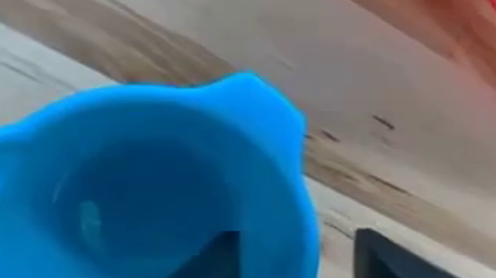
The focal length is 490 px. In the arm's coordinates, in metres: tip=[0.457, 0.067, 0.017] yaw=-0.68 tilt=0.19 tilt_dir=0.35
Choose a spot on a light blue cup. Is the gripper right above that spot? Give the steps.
Light blue cup: pixel (101, 187)
Where the gripper would land: (303, 249)
Gap right in the picture ≈ -0.045 m
Gap up in the picture ≈ 0.013 m
Picture right, in the arm's axes = (cos(yaw), sin(yaw)) = (cos(-0.68), sin(-0.68)) = (0.778, -0.629)
Picture up, in the arm's axes = (-sin(yaw), cos(yaw)) = (0.629, 0.778)
Move = gap right × picture right + gap up × picture up = -0.045 × (0.778, -0.629) + 0.013 × (0.629, 0.778) = (-0.027, 0.038) m
New position = tip + move = (0.457, 0.067) + (-0.027, 0.038) = (0.430, 0.105) m
Length of the move = √((-0.027)² + 0.038²) = 0.047 m
Lined up (within 0.02 m)? 0.047 ≥ 0.02, so no
